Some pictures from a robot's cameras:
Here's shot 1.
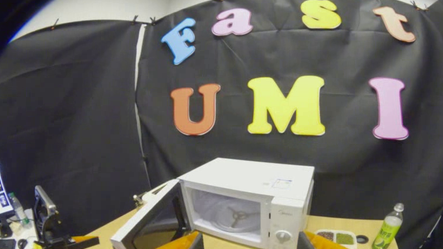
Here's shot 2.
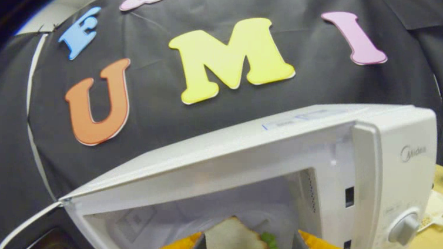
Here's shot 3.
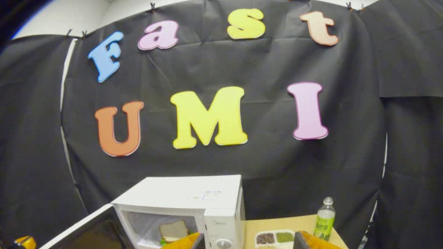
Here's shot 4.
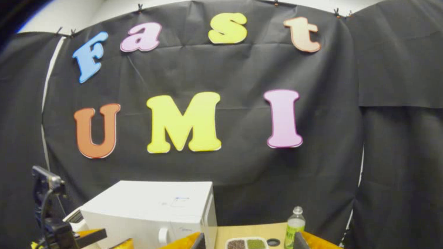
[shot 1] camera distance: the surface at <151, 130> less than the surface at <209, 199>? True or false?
false
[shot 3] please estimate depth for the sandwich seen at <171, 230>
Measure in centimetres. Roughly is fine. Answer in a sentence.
Relative to the camera, the sandwich seen at <171, 230> sits at a depth of 55 centimetres.
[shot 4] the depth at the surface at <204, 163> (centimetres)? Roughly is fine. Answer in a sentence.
The picture puts the surface at <204, 163> at a depth of 85 centimetres.
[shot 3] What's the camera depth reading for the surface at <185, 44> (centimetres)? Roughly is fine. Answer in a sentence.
Relative to the camera, the surface at <185, 44> sits at a depth of 90 centimetres.
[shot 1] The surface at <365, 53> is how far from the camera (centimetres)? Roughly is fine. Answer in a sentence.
The surface at <365, 53> lies at roughly 60 centimetres from the camera.
